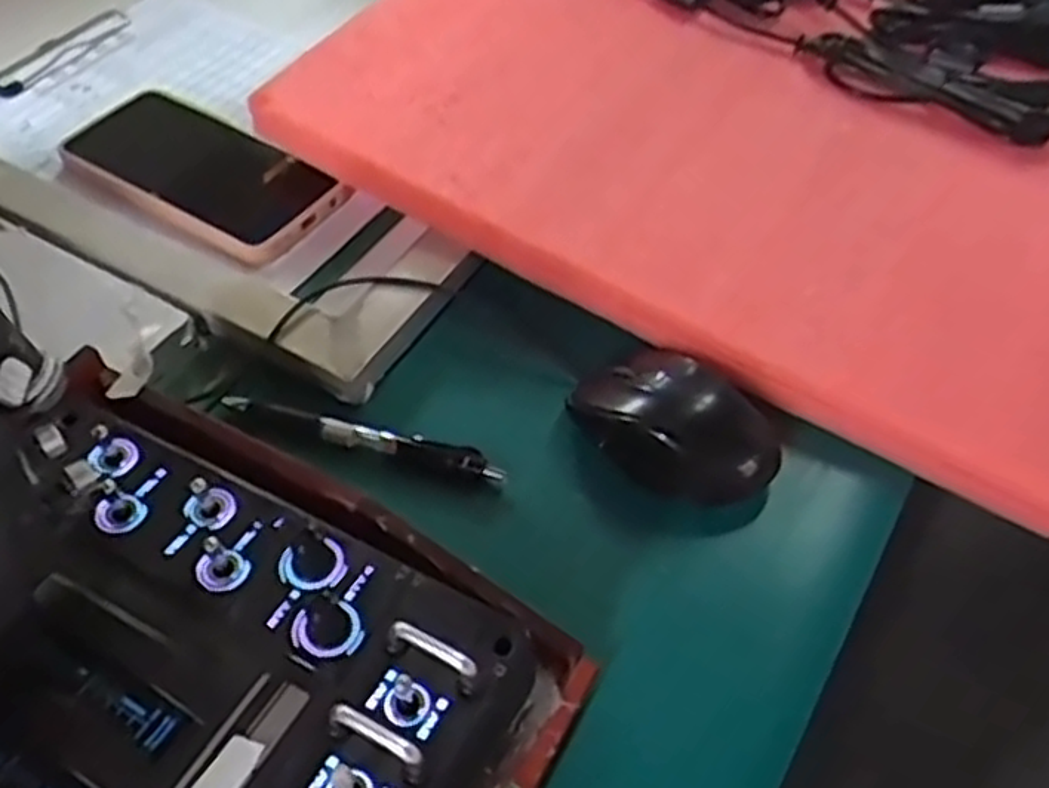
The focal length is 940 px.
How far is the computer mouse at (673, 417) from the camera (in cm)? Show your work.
Edges: (615, 365), (750, 498)
Real size across the view ≈ 8.9 cm
Size in pixels = √((750 - 615)² + (498 - 365)²) = 190 px
Distance = focal length · real size / size in pixels = 940 · 8.9 / 190 = 44.0 cm
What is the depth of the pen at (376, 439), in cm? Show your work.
Edges: (219, 401), (505, 472)
Real size across the view ≈ 14.1 cm
Size in pixels = √((505 - 219)² + (472 - 401)²) = 295 px
Distance = focal length · real size / size in pixels = 940 · 14.1 / 295 = 44.9 cm
